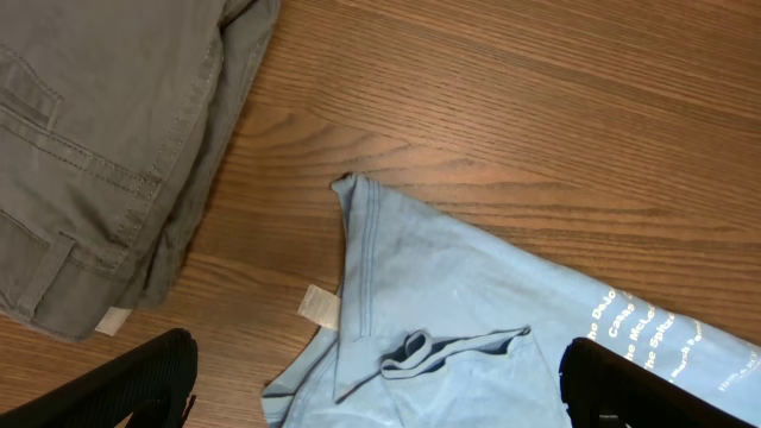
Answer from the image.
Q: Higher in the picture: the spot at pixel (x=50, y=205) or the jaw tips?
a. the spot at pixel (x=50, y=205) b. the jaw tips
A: a
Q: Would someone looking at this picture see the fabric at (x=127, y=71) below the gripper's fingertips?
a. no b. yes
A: a
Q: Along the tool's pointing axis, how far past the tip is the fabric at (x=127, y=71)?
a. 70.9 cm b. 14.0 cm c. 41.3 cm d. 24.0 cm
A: b
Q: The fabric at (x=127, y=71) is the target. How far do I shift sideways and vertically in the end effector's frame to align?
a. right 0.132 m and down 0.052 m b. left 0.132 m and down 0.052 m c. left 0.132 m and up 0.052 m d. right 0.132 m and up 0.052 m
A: c
